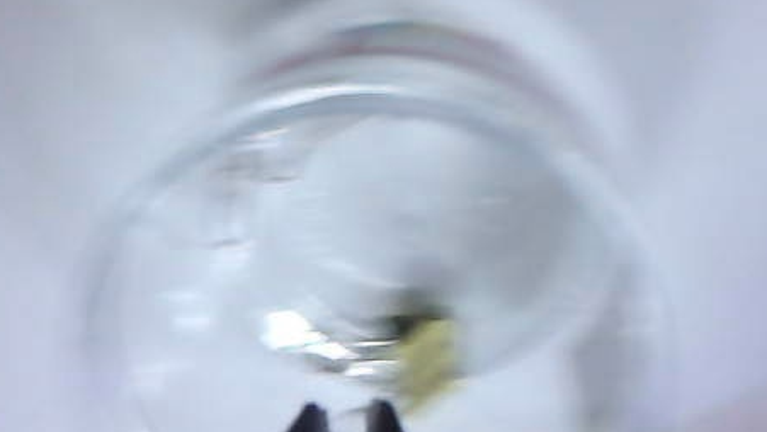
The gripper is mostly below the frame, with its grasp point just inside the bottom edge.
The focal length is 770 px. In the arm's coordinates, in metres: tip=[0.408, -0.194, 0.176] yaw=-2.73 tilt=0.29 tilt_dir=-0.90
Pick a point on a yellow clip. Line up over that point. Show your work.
Yellow clip: pixel (429, 359)
Where the gripper would land: (419, 188)
Gap right in the picture ≈ 0.003 m
Gap up in the picture ≈ -0.047 m
Picture right, in the arm's axes = (cos(yaw), sin(yaw)) = (cos(-2.73), sin(-2.73)) = (-0.916, -0.400)
Picture up, in the arm's axes = (-sin(yaw), cos(yaw)) = (0.400, -0.916)
Move = gap right × picture right + gap up × picture up = 0.003 × (-0.916, -0.400) + (-0.047) × (0.400, -0.916) = (-0.022, 0.042) m
New position = tip + move = (0.408, -0.194) + (-0.022, 0.042) = (0.386, -0.152) m
Distance to move = √((-0.022)² + 0.042²) = 0.047 m
Already lined up (within 0.02 m)? 0.047 ≥ 0.02, so no
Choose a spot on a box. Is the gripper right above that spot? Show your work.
Box: pixel (194, 269)
Where the gripper would land: (419, 188)
Gap right in the picture ≈ -0.056 m
Gap up in the picture ≈ -0.024 m
Picture right, in the arm's axes = (cos(yaw), sin(yaw)) = (cos(-2.73), sin(-2.73)) = (-0.916, -0.400)
Picture up, in the arm's axes = (-sin(yaw), cos(yaw)) = (0.400, -0.916)
Move = gap right × picture right + gap up × picture up = -0.056 × (-0.916, -0.400) + (-0.024) × (0.400, -0.916) = (0.042, 0.044) m
New position = tip + move = (0.408, -0.194) + (0.042, 0.044) = (0.450, -0.150) m
Distance to move = √(0.042² + 0.044²) = 0.061 m
Lined up (within 0.02 m)? 0.061 ≥ 0.02, so no
